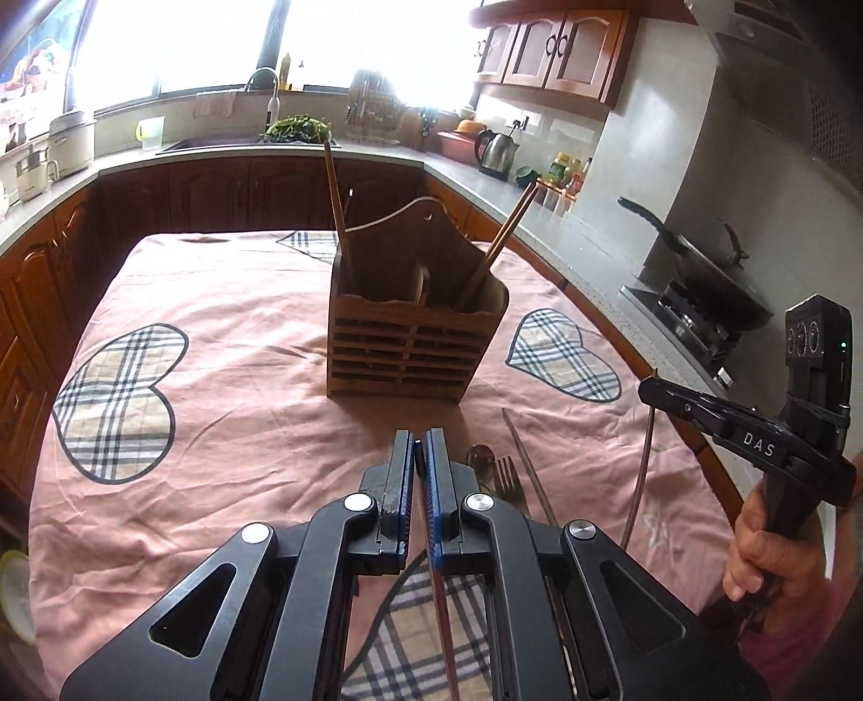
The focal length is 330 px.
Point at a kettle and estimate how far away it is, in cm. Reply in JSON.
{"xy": [499, 149], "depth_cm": 131.8}
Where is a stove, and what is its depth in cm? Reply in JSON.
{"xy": [675, 310], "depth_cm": 61.7}
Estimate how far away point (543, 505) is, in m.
0.276
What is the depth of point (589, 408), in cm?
38.9
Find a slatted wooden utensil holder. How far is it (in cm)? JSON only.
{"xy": [397, 337], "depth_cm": 28.3}
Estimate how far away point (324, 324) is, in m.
0.394
